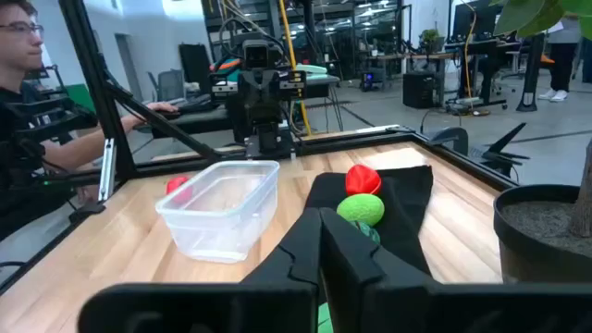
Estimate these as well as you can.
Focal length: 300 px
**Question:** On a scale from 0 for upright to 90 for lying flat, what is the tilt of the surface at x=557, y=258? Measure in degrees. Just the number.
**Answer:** 6

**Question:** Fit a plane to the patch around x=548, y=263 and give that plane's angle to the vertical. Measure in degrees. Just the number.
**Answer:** 0

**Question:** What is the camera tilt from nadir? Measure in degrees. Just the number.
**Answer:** 69

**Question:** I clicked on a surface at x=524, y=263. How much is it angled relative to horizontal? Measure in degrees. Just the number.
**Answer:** 79

